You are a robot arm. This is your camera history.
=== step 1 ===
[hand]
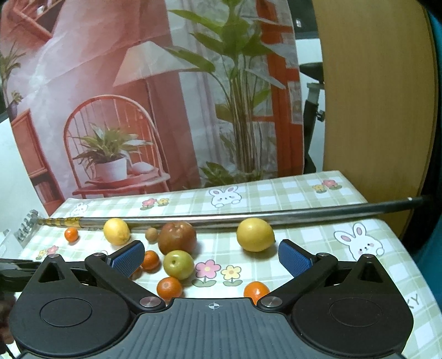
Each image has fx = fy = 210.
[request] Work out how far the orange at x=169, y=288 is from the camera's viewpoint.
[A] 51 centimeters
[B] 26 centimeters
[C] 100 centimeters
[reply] B
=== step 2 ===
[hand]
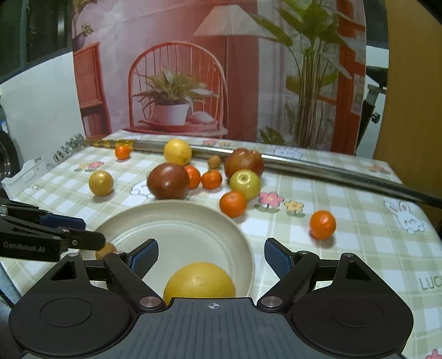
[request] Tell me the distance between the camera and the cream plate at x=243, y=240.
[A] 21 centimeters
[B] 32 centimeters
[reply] A
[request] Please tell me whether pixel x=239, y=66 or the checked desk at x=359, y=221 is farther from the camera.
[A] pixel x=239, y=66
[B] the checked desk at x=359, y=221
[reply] A
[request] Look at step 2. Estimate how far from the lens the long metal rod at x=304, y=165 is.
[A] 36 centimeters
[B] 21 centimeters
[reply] A
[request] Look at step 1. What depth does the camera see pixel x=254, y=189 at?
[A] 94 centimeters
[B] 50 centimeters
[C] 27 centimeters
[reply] B
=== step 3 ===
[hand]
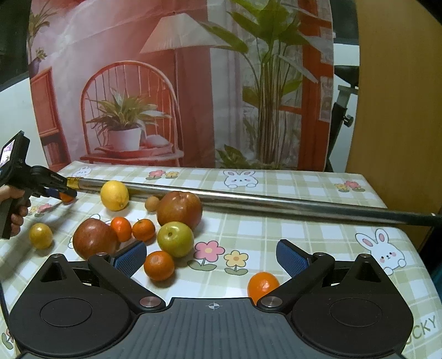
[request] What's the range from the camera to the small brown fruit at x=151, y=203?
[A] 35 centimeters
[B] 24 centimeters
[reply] A
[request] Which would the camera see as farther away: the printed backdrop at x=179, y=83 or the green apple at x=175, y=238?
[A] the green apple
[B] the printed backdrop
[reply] B
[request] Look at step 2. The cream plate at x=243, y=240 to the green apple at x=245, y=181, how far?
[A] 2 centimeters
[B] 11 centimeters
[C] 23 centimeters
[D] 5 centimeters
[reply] B
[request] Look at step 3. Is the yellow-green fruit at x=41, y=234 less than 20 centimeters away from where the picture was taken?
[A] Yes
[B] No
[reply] B
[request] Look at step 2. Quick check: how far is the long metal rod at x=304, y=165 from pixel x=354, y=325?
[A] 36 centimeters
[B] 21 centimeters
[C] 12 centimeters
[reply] A
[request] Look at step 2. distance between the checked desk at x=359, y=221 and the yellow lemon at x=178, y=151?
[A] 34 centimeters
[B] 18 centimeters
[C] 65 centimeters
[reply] A
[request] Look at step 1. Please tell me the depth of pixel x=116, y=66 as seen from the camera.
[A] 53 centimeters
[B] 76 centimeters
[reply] A
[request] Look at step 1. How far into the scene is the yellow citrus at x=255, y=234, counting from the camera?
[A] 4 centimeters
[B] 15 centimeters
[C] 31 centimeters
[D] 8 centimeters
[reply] C
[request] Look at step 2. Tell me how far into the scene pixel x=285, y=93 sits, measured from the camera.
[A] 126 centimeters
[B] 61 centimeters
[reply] B
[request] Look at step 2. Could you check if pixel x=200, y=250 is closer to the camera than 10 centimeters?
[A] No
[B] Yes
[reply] A
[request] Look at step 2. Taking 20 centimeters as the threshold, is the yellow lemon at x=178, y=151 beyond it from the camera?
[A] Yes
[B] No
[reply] A
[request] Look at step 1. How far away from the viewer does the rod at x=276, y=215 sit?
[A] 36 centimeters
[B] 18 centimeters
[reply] A
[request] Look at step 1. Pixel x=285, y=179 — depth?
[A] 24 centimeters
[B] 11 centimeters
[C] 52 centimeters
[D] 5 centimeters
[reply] C
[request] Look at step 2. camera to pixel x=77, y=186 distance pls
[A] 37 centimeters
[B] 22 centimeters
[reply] A
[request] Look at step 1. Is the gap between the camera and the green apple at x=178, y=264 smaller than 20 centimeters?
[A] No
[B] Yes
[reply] A
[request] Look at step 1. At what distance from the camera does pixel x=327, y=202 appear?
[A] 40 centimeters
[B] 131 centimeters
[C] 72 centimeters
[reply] A
